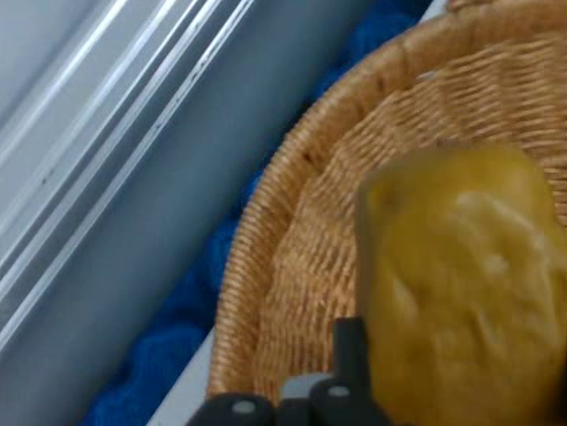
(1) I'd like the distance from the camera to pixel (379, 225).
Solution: ~6.6in
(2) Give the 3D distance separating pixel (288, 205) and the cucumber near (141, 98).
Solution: No cucumber in view
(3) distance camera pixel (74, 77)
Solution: ~20.1in
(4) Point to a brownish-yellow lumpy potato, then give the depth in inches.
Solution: (466, 310), 6.2in
